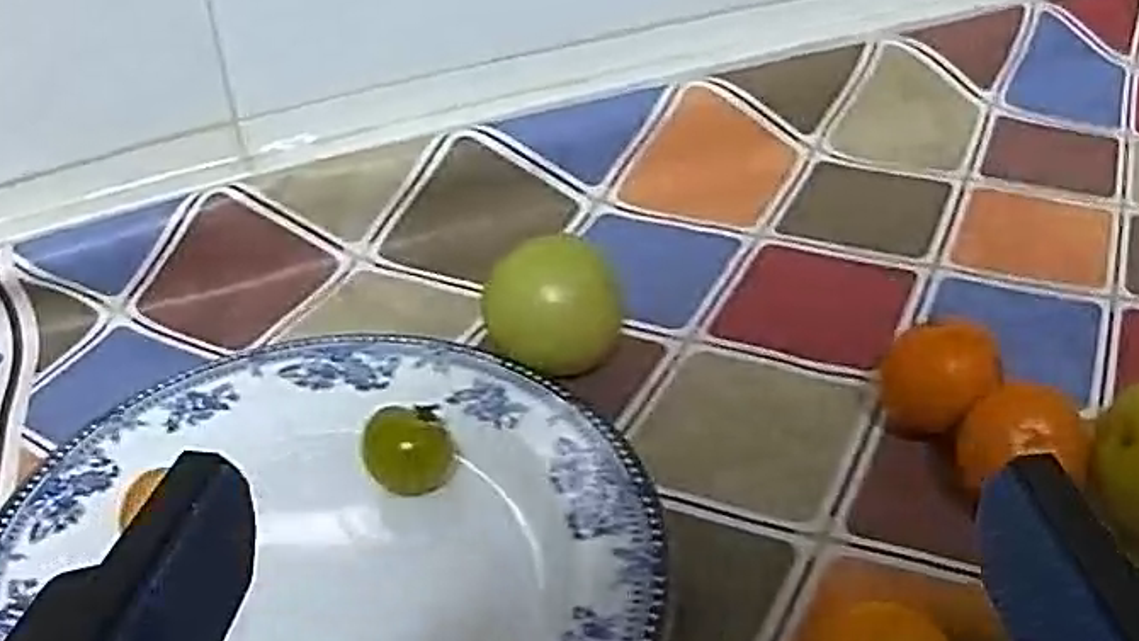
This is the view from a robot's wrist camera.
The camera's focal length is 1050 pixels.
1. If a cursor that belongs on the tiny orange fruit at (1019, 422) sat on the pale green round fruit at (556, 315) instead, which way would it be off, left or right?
left
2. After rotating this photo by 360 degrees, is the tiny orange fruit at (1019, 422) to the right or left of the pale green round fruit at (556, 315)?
right
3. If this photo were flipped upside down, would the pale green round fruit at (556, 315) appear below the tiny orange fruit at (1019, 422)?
yes
